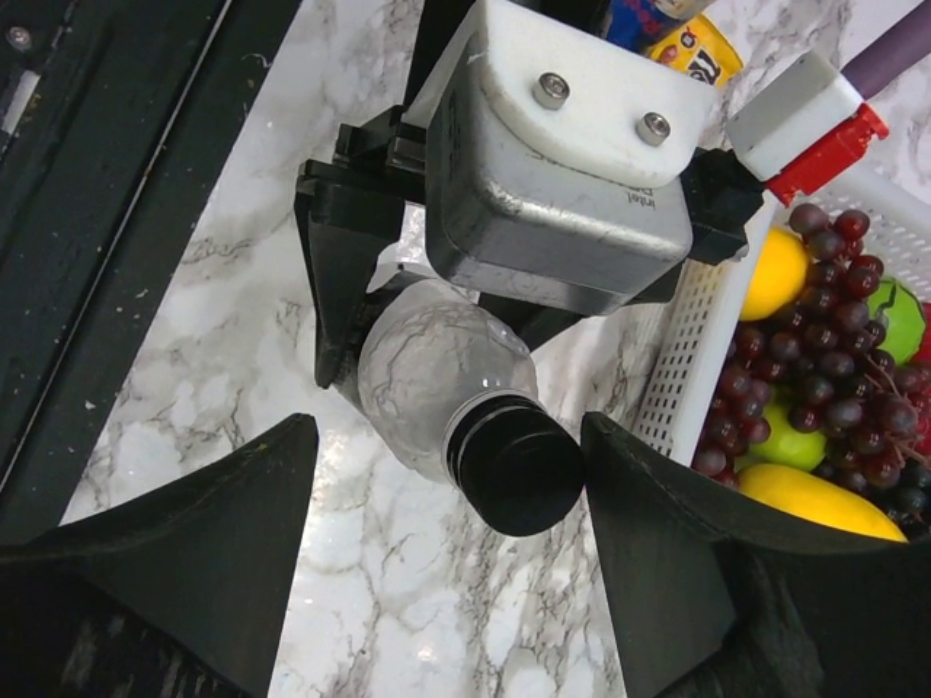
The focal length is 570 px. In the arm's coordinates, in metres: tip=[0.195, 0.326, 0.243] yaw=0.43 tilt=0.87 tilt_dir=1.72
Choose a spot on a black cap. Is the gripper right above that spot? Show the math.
Black cap: at (515, 464)
Where the gripper would land: (446, 427)
Offset right in the picture ≈ 0.010 m
Offset up in the picture ≈ -0.005 m
Picture right, in the arm's axes = (cos(yaw), sin(yaw)) = (cos(0.43), sin(0.43)) = (0.909, 0.417)
Picture up, in the arm's axes = (-sin(yaw), cos(yaw)) = (-0.417, 0.909)
Move = offset right × picture right + offset up × picture up = 0.010 × (0.909, 0.417) + (-0.005) × (-0.417, 0.909) = (0.011, 0.000) m
Goal = tip + move = (0.195, 0.326) + (0.011, 0.000) = (0.206, 0.326) m
Distance to move = √(0.011² + 0.000²) = 0.011 m
Lined up (within 0.02 m)? 0.011 < 0.02, so yes
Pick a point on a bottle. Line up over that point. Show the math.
Bottle: at (447, 374)
Where the gripper would land: (446, 427)
Offset right in the picture ≈ 0.005 m
Offset up in the picture ≈ 0.013 m
Picture right, in the arm's axes = (cos(yaw), sin(yaw)) = (cos(0.43), sin(0.43)) = (0.909, 0.417)
Picture up, in the arm's axes = (-sin(yaw), cos(yaw)) = (-0.417, 0.909)
Move = offset right × picture right + offset up × picture up = 0.005 × (0.909, 0.417) + 0.013 × (-0.417, 0.909) = (-0.001, 0.014) m
Goal = tip + move = (0.195, 0.326) + (-0.001, 0.014) = (0.194, 0.340) m
Distance to move = √((-0.001)² + 0.014²) = 0.014 m
Already lined up (within 0.02 m)? 0.014 < 0.02, so yes
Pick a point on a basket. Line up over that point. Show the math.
Basket: at (684, 400)
Where the gripper would land: (446, 427)
Offset right in the picture ≈ 0.177 m
Offset up in the picture ≈ -0.016 m, ignoring height (the point only appears above the landing spot because of the viewpoint)
Picture right, in the arm's axes = (cos(yaw), sin(yaw)) = (cos(0.43), sin(0.43)) = (0.909, 0.417)
Picture up, in the arm's axes = (-sin(yaw), cos(yaw)) = (-0.417, 0.909)
Move = offset right × picture right + offset up × picture up = 0.177 × (0.909, 0.417) + (-0.016) × (-0.417, 0.909) = (0.168, 0.059) m
Goal = tip + move = (0.195, 0.326) + (0.168, 0.059) = (0.363, 0.385) m
Distance to move = √(0.168² + 0.059²) = 0.178 m
Already lined up (within 0.02 m)? 0.178 ≥ 0.02, so no
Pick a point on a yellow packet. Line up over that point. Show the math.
Yellow packet: at (696, 50)
Where the gripper would land: (446, 427)
Offset right in the picture ≈ 0.252 m
Offset up in the picture ≈ 0.228 m
Picture right, in the arm's axes = (cos(yaw), sin(yaw)) = (cos(0.43), sin(0.43)) = (0.909, 0.417)
Picture up, in the arm's axes = (-sin(yaw), cos(yaw)) = (-0.417, 0.909)
Move = offset right × picture right + offset up × picture up = 0.252 × (0.909, 0.417) + 0.228 × (-0.417, 0.909) = (0.134, 0.312) m
Goal = tip + move = (0.195, 0.326) + (0.134, 0.312) = (0.329, 0.638) m
Distance to move = √(0.134² + 0.312²) = 0.340 m
Already lined up (within 0.02 m)? 0.340 ≥ 0.02, so no
